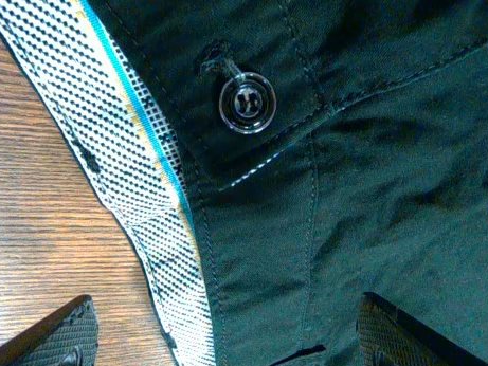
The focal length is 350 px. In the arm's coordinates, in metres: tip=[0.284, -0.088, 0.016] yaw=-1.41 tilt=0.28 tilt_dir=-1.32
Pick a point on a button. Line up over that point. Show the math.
Button: pixel (247, 102)
Going straight down, the gripper lands at: (207, 260)
Error right in the picture ≈ 0.014 m
Error up in the picture ≈ 0.051 m
Picture right, in the arm's axes = (cos(yaw), sin(yaw)) = (cos(-1.41), sin(-1.41)) = (0.160, -0.987)
Picture up, in the arm's axes = (-sin(yaw), cos(yaw)) = (0.987, 0.160)
Move = error right · picture right + error up · picture up = 0.014 · (0.160, -0.987) + 0.051 · (0.987, 0.160) = (0.053, -0.006) m
Goal = tip + move = (0.284, -0.088) + (0.053, -0.006) = (0.337, -0.094) m
Distance to move = √(0.053² + (-0.006)²) = 0.053 m
Lined up before the move (within 0.02 m)? 0.053 ≥ 0.02, so no
